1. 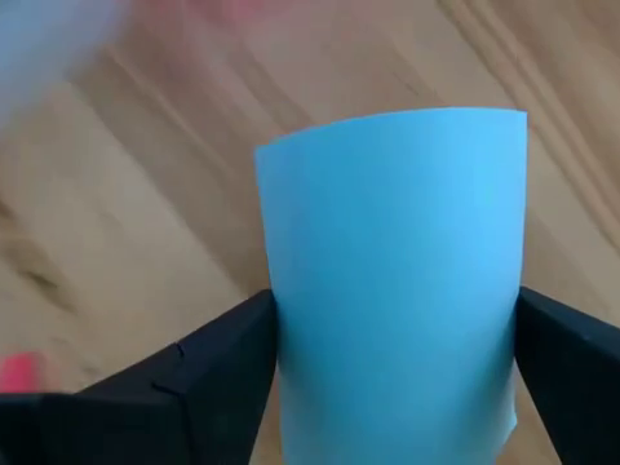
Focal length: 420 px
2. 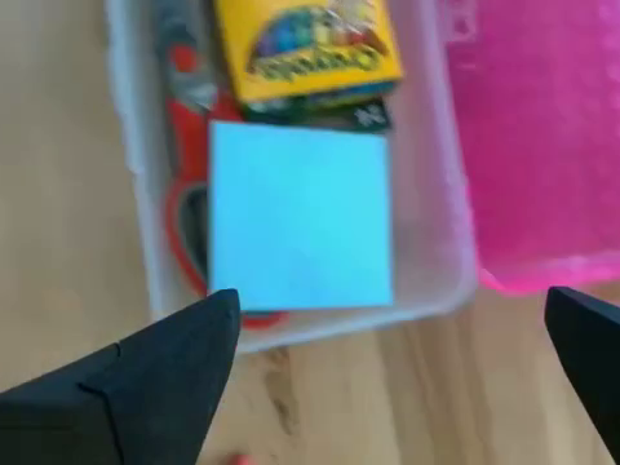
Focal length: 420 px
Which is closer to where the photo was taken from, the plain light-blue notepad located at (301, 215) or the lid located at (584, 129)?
The plain light-blue notepad
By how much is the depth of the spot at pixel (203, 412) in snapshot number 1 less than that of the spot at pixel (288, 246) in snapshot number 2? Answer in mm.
107 mm
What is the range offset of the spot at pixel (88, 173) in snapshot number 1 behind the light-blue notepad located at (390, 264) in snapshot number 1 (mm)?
72 mm
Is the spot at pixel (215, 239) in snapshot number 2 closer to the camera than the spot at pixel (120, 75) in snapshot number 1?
No
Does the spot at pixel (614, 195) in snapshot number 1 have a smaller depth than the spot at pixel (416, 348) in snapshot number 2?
Yes
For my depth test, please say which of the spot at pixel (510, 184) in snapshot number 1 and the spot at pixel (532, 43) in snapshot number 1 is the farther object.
The spot at pixel (532, 43) in snapshot number 1
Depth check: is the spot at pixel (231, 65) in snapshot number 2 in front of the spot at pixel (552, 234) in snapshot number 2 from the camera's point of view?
Yes
